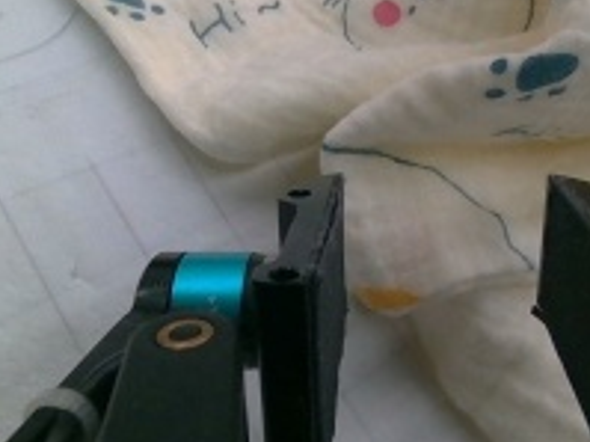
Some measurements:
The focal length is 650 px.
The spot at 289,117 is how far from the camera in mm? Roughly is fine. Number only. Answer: 145
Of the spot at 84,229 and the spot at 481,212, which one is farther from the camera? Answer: spot at 84,229
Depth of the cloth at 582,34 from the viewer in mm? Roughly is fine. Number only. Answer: 94
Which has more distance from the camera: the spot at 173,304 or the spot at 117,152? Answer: spot at 117,152
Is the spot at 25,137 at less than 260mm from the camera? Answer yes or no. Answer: yes
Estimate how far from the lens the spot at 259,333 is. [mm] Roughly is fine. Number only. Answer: 75
